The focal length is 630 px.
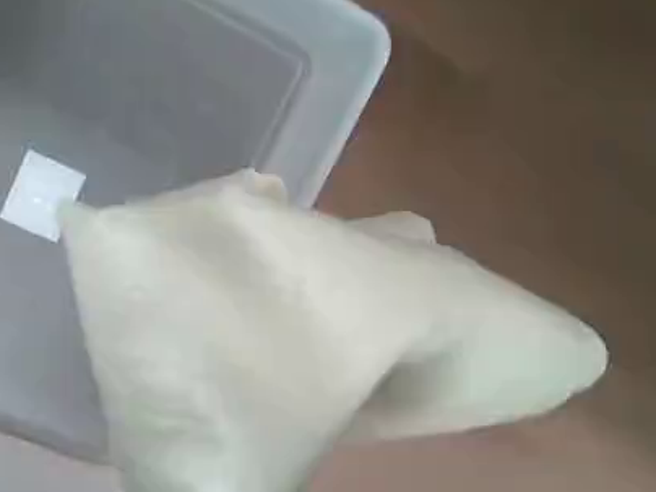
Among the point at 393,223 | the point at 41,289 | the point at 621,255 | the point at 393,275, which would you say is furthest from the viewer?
the point at 621,255

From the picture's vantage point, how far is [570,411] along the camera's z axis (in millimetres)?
487

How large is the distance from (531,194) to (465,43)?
0.360ft

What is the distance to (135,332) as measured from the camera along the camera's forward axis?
0.130 meters

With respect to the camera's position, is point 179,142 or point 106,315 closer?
point 106,315

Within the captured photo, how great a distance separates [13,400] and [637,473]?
472 millimetres

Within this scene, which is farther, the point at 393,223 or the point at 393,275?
the point at 393,223

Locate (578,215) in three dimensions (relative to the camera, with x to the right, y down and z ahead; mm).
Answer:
(170, -20, 452)

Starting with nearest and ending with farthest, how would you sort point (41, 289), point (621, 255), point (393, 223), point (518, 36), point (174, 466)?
point (174, 466), point (393, 223), point (41, 289), point (518, 36), point (621, 255)

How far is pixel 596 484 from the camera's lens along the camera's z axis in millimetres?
509

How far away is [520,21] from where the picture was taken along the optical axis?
1.345ft

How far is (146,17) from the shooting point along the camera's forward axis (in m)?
0.357

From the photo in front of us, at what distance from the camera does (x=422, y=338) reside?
0.150 meters

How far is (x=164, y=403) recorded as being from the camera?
127 millimetres

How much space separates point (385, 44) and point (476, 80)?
0.139m

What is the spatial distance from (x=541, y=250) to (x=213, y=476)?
371 millimetres

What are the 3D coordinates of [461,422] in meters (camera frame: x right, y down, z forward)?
(0.034, 0.046, 0.166)

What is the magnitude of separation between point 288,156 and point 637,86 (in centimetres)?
24.2

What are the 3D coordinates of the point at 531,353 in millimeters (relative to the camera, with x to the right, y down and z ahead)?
(49, 26, 159)

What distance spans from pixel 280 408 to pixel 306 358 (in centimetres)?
1.3

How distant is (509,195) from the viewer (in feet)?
1.430

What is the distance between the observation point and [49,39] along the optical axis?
34.6 centimetres

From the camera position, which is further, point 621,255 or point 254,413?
point 621,255
